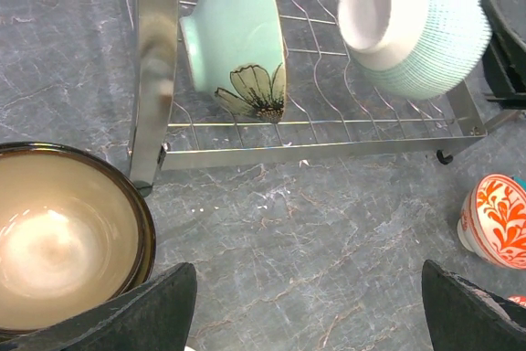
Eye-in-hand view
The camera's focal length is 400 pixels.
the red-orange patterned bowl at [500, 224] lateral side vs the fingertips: right
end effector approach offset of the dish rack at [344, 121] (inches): 11.8
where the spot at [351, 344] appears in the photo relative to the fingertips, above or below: below
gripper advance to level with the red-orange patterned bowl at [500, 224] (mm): 233
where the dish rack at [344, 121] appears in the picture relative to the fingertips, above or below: above
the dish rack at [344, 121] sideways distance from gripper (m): right: 0.042
